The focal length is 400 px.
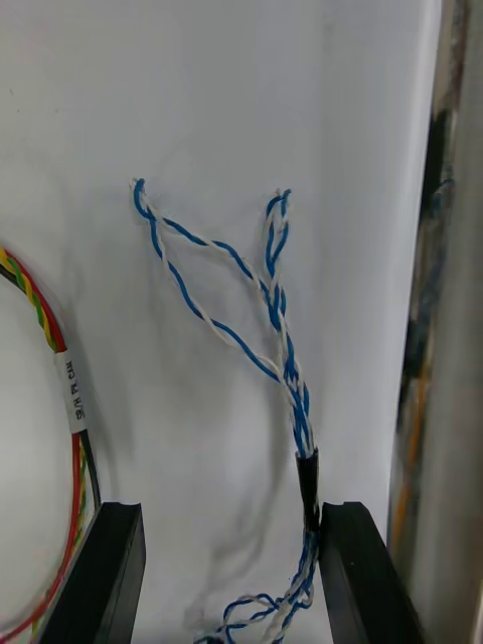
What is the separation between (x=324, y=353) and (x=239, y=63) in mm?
74

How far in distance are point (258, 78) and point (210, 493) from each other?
11.5 centimetres

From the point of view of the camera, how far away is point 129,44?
8.5 centimetres

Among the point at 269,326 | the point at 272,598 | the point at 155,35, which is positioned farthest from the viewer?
the point at 272,598

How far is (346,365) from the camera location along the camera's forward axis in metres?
0.112

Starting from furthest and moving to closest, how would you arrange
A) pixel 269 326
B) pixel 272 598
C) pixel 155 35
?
pixel 272 598 → pixel 269 326 → pixel 155 35

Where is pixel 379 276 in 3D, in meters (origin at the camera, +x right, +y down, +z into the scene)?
(0.039, -0.012, 0.104)

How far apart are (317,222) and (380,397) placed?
0.055 meters

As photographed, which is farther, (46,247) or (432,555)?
(432,555)

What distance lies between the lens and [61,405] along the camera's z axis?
11.2 centimetres

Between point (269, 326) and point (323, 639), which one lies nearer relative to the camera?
point (269, 326)

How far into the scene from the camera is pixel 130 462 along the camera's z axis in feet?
0.391

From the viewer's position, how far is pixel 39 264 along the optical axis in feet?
0.324

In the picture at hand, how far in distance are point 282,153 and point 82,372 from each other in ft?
0.253

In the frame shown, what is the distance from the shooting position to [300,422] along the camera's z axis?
11.5 centimetres

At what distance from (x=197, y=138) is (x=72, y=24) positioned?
34 mm

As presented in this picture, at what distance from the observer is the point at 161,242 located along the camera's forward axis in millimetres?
98

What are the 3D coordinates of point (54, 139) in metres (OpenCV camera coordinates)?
(-0.041, -0.042, 0.090)

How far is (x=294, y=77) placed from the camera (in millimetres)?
88

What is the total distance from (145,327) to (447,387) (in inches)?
3.20

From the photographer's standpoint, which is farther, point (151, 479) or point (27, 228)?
point (151, 479)

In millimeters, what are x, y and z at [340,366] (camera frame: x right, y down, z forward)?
(30, 13, 112)

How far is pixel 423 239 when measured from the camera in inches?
3.96
